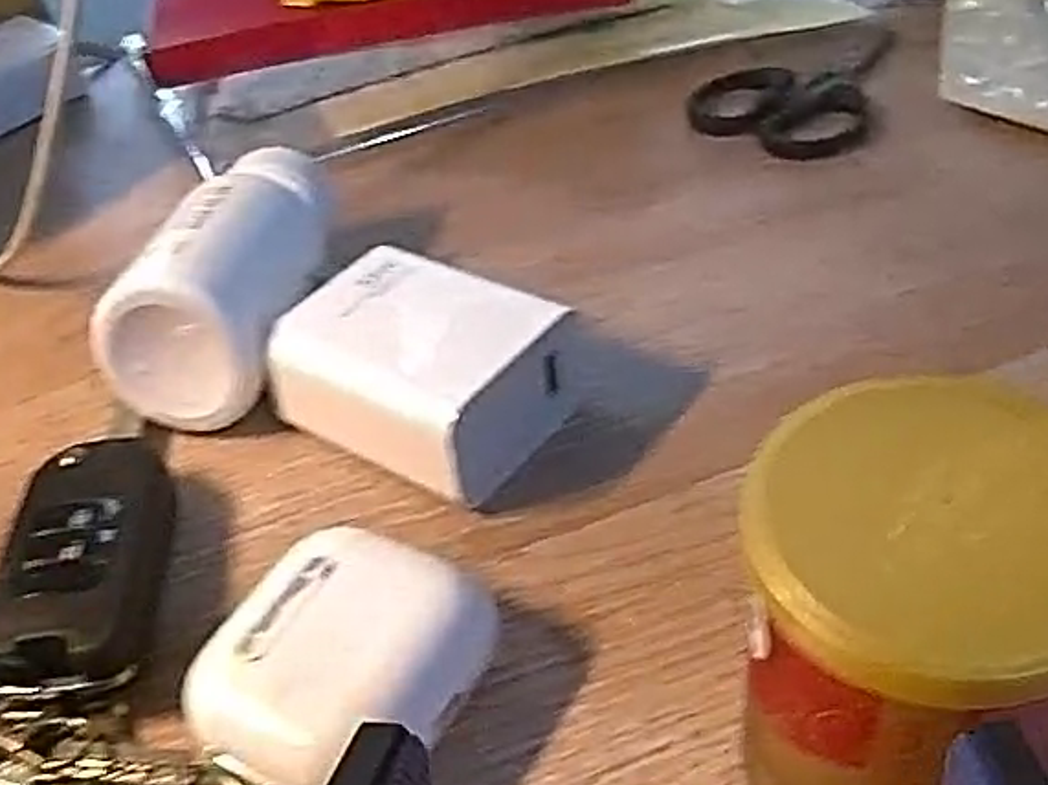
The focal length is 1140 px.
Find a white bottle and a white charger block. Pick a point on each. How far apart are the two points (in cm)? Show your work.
White bottle: at (177, 334), depth ≈ 23.0 cm
White charger block: at (423, 367), depth ≈ 22.5 cm
Gap across the image ≈ 5.9 cm
Depth gap = 23.0 − 22.5 = 0.5 cm
Distance = √(gap across the image² + depth gap²) = √(5.9² + 0.5²) = 5.9 cm
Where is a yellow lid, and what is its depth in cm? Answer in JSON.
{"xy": [942, 541], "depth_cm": 14.5}
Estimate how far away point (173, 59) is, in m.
0.348
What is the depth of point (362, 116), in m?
0.361
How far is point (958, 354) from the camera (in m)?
0.271
